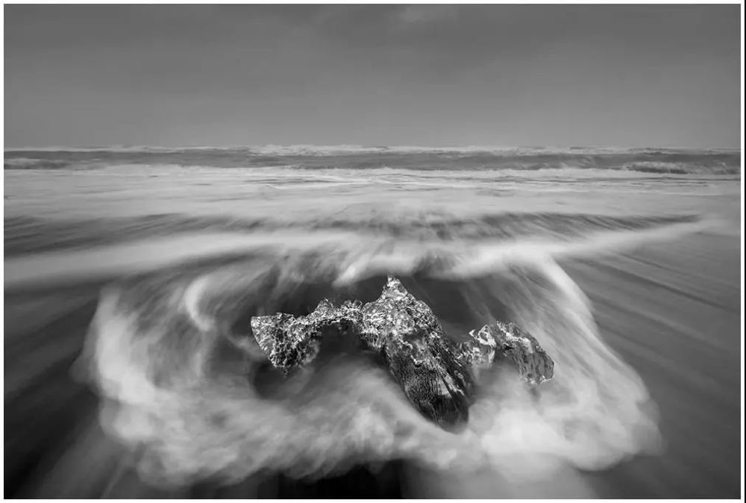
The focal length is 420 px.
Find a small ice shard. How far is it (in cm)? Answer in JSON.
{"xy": [407, 348], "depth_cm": 111.3}
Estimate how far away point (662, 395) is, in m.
1.171
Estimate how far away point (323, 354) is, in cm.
120.3
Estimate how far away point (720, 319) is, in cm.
144.9
